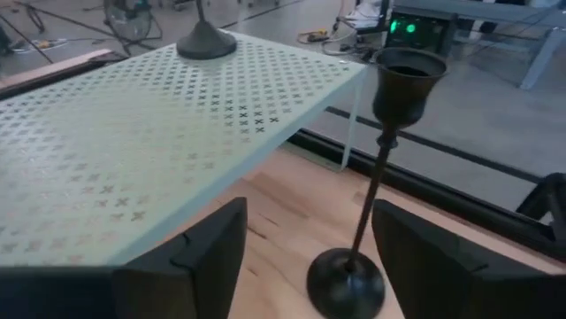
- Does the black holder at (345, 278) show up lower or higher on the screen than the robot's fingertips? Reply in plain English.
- In the image, the black holder at (345, 278) appears lower than the robot's fingertips.
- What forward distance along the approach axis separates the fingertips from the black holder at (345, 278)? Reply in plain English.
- Moving straight along its axis, the tool tip reaches the level of the black holder at (345, 278) after 0.099 m.
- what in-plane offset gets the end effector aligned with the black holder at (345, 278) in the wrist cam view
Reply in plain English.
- Lining up the fingers on the black holder at (345, 278) means moving them 0.042 m to the right and 0.123 m down.
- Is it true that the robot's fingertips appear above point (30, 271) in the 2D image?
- Yes.
